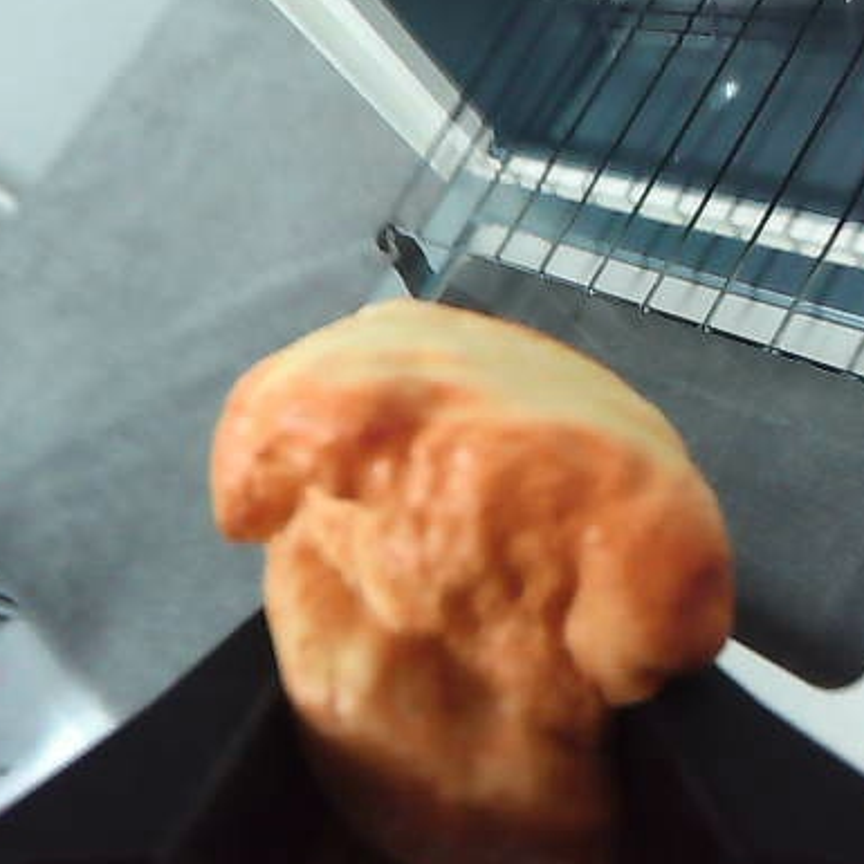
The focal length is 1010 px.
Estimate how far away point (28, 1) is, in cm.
129.4
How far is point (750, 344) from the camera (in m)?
0.38
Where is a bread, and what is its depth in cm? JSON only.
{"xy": [465, 559], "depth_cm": 7.8}
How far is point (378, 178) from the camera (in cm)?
55.9
